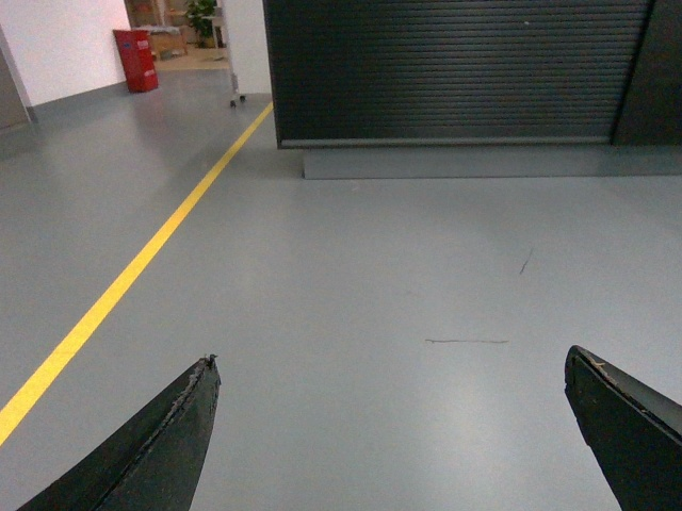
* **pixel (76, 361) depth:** 91.8 centimeters.
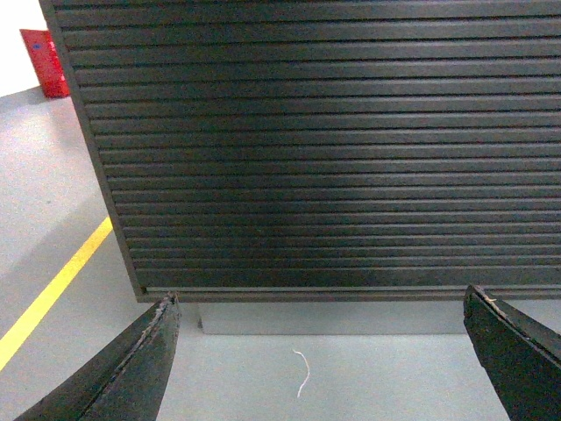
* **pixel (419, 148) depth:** 51.4 centimeters.
